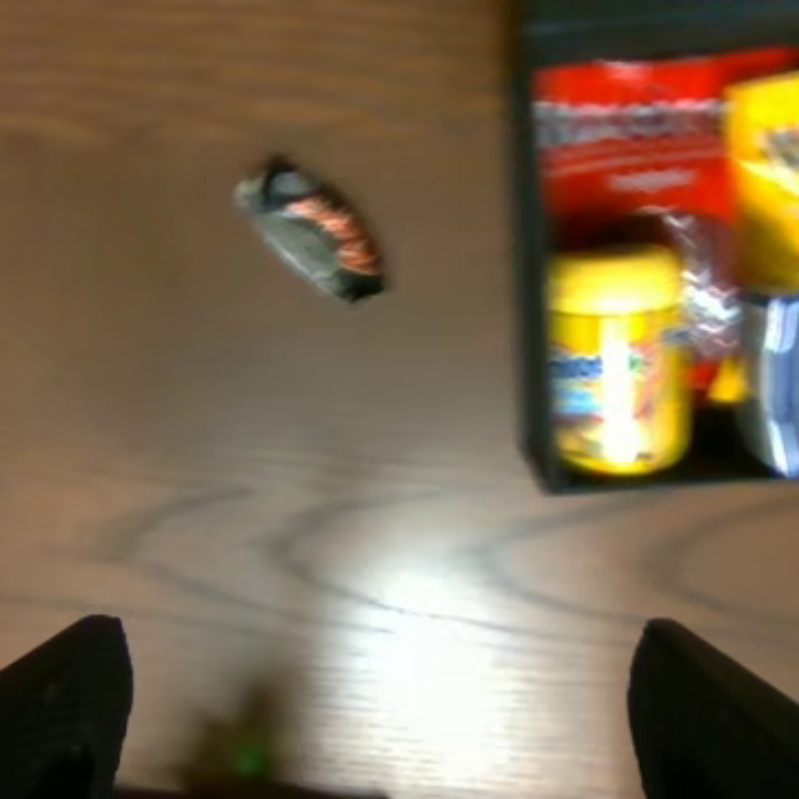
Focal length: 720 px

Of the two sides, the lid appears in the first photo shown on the right.
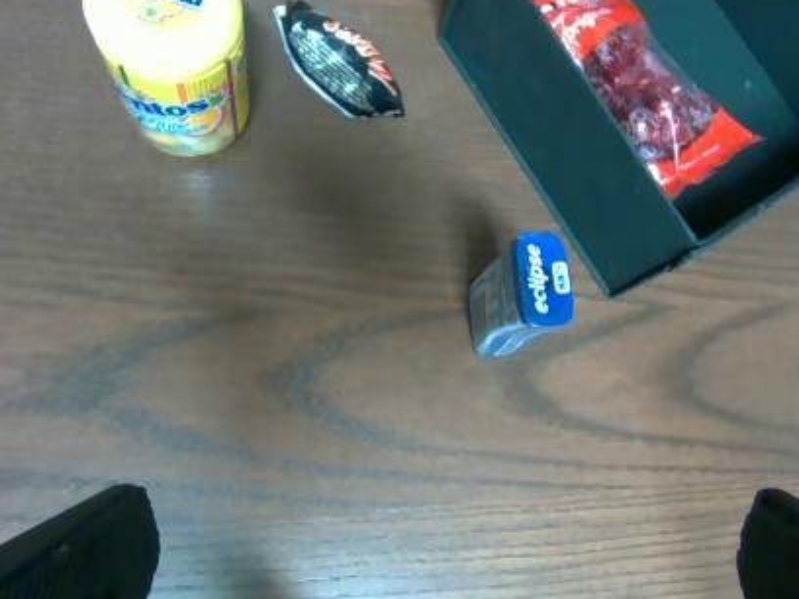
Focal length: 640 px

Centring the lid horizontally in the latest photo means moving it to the right.
